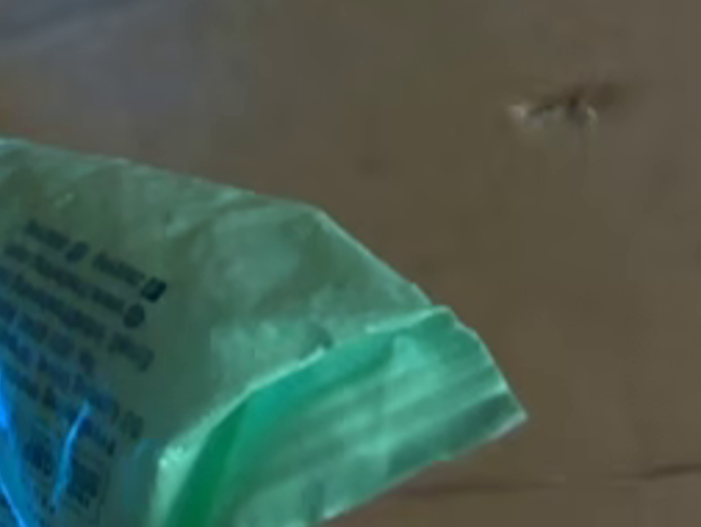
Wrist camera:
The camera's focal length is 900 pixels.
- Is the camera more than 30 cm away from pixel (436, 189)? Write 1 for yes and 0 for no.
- 0
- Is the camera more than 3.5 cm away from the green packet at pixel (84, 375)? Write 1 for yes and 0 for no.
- 1
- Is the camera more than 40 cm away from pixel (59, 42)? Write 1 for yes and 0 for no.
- 0
